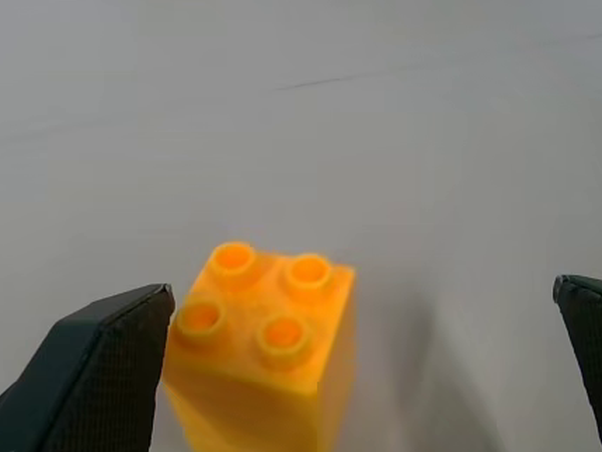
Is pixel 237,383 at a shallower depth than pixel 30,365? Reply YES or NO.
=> NO
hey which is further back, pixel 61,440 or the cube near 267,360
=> The cube near 267,360
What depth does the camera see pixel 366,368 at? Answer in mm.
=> 141 millimeters
